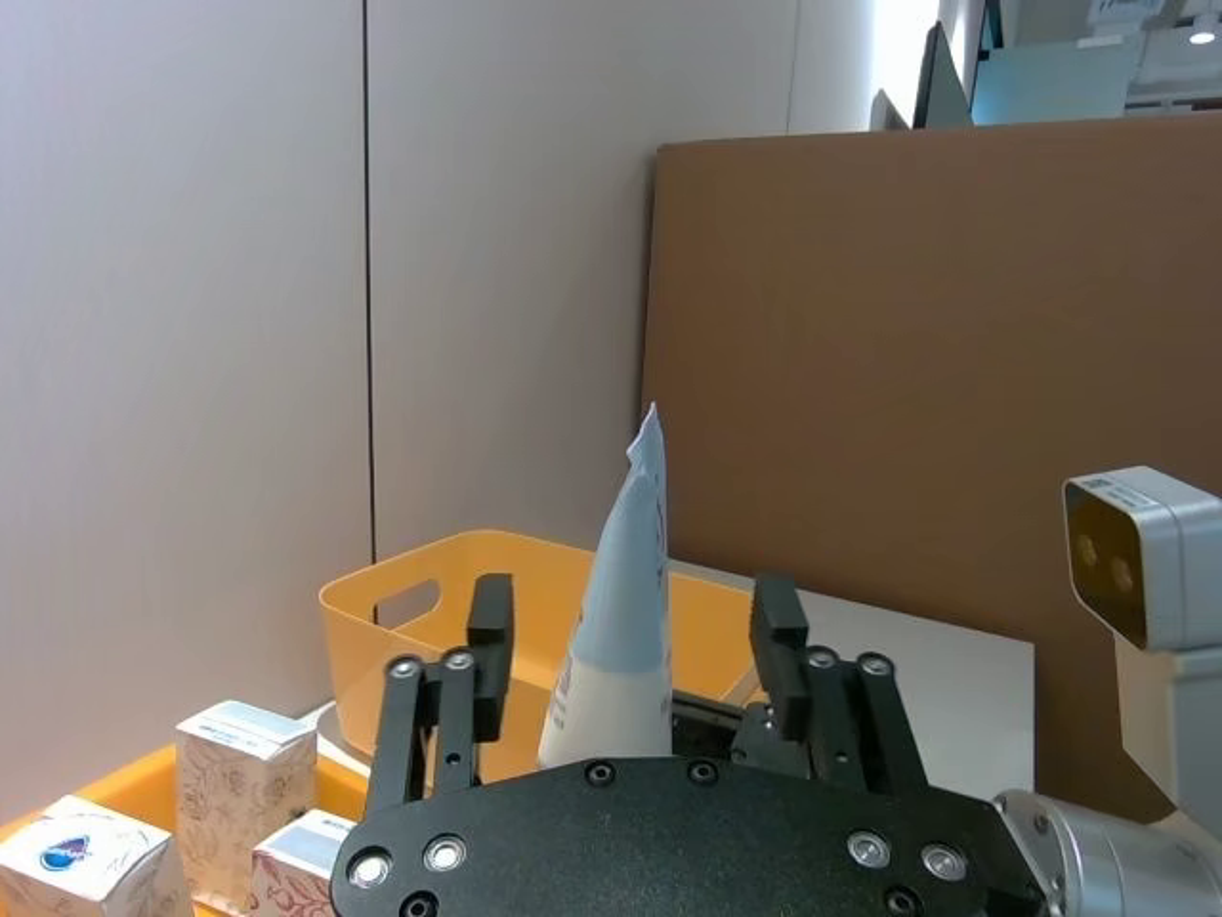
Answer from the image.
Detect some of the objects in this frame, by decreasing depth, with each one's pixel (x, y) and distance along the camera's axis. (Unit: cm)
brown cardboard panel: [877, 369]; 81.3 cm
yellow plastic basket: [711, 652]; 60.3 cm
yellow plastic basket: [144, 789]; 39.9 cm
small patterned box: [245, 772]; 36.9 cm
small patterned box: [293, 866]; 29.6 cm
small patterned box: [81, 858]; 29.3 cm

